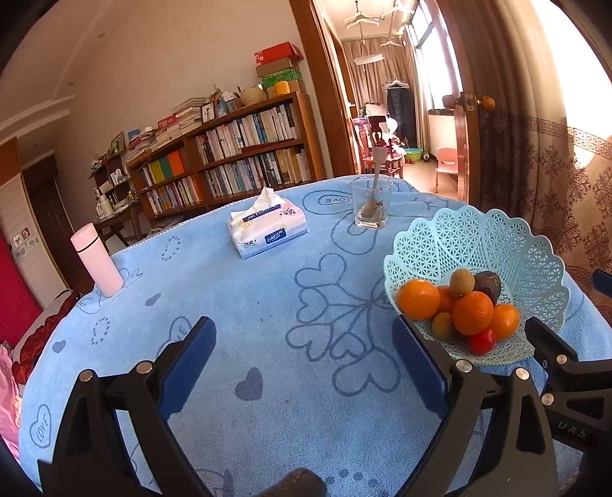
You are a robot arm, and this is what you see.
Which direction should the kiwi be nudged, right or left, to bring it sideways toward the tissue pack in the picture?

Left.

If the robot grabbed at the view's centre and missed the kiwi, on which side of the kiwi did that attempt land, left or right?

Left.

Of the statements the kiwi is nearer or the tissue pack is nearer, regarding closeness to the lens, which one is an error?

The tissue pack is nearer.

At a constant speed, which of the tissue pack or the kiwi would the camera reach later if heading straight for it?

The tissue pack.

